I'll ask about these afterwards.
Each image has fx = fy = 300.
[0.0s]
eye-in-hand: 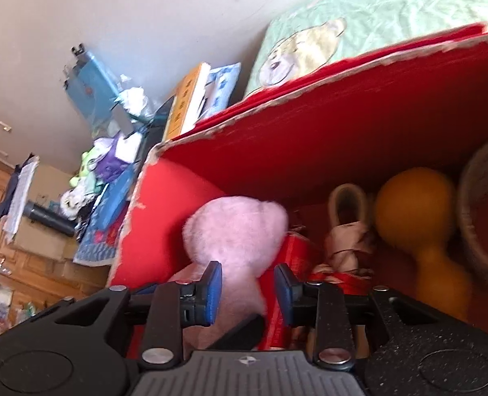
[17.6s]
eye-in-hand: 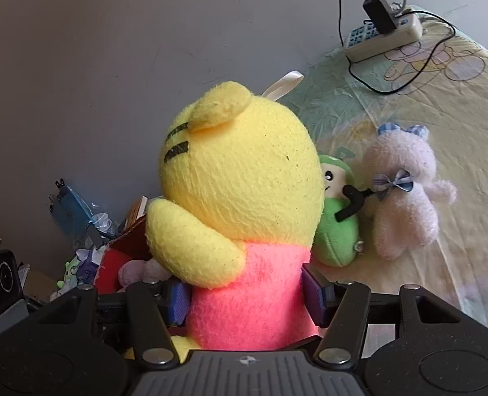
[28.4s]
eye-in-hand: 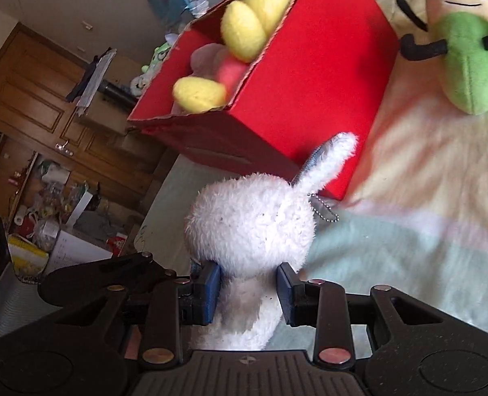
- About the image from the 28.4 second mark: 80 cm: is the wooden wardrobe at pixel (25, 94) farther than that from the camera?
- yes
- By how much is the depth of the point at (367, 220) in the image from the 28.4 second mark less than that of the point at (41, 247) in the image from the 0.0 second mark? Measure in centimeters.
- 72.3 cm
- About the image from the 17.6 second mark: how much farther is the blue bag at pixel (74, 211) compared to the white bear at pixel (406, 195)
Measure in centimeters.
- 77.7 cm
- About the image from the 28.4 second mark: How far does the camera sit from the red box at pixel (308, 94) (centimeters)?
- 18.4 cm
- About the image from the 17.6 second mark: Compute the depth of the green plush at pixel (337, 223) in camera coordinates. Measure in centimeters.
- 28.4 cm
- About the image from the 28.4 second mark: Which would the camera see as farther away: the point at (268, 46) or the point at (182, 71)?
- the point at (182, 71)
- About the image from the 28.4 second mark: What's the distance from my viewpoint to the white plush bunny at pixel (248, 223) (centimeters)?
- 13.0 cm
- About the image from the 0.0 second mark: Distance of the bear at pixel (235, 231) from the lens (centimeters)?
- 18.3 cm
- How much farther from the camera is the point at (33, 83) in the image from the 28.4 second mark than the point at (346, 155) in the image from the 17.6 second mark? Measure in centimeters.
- 160.0 cm
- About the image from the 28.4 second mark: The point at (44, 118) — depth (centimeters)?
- 214.1 cm
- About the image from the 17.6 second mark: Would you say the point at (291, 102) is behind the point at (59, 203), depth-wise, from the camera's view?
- no
